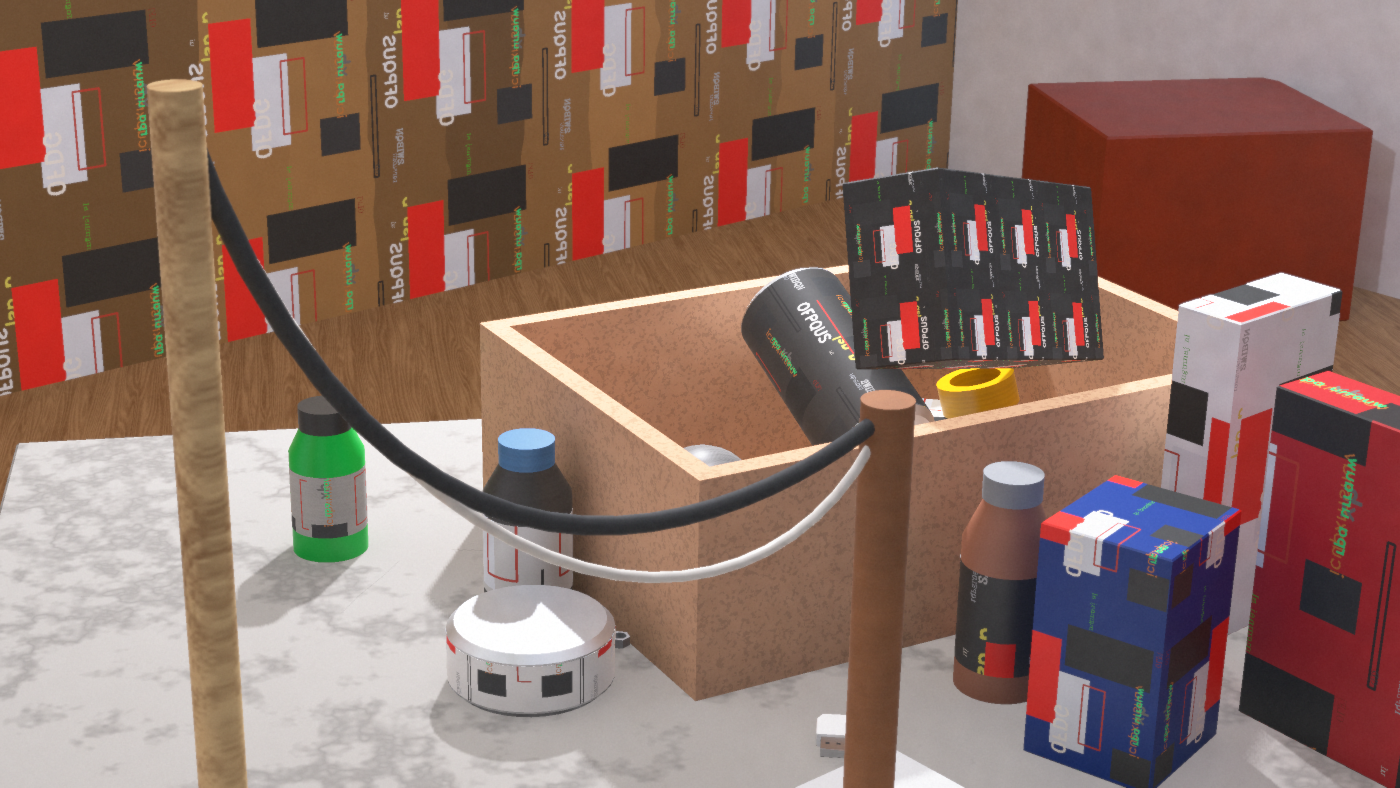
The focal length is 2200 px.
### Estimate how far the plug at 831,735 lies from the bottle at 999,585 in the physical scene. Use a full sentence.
The straight-line distance between the bottle at 999,585 and the plug at 831,735 is 11.2 cm.

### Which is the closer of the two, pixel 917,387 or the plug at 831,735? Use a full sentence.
Between the plug at 831,735 and pixel 917,387, the nearer to the camera turns out to be the plug at 831,735.

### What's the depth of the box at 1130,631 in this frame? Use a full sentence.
The box at 1130,631 sits 100.4 cm from the camera.

